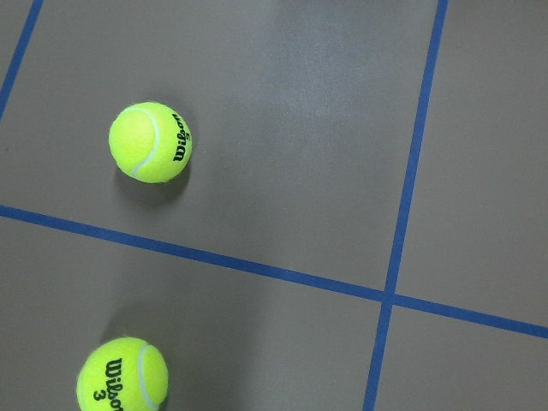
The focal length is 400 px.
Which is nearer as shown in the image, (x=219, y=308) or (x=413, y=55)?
(x=219, y=308)

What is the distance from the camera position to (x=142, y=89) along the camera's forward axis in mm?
388

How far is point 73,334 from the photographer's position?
35.4cm

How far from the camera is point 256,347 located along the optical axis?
355 millimetres

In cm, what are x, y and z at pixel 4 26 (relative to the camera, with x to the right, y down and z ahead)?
(-27.1, -17.9, 39.5)

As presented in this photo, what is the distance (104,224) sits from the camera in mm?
368

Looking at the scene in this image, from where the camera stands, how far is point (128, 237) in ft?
1.20

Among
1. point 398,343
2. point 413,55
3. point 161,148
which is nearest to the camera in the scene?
point 161,148

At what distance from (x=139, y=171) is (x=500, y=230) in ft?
1.09

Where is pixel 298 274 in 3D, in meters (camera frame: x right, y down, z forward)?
(0.022, 0.065, 0.365)

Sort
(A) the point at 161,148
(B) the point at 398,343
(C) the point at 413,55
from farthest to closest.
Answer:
(C) the point at 413,55 → (B) the point at 398,343 → (A) the point at 161,148

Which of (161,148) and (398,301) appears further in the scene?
(398,301)

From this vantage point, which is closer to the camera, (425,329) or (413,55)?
(425,329)

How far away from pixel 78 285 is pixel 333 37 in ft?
1.12

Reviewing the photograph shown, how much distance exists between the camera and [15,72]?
38.8cm

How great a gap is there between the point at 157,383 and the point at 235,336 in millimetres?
78

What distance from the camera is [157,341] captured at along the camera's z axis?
35.5 centimetres

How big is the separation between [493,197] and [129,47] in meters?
0.39

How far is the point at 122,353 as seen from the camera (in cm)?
30.2

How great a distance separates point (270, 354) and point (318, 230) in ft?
0.40

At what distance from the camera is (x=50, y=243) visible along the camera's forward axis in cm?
36.5

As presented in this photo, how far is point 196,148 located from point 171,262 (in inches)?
4.33

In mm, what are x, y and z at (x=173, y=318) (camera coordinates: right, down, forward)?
(-91, 104, 358)
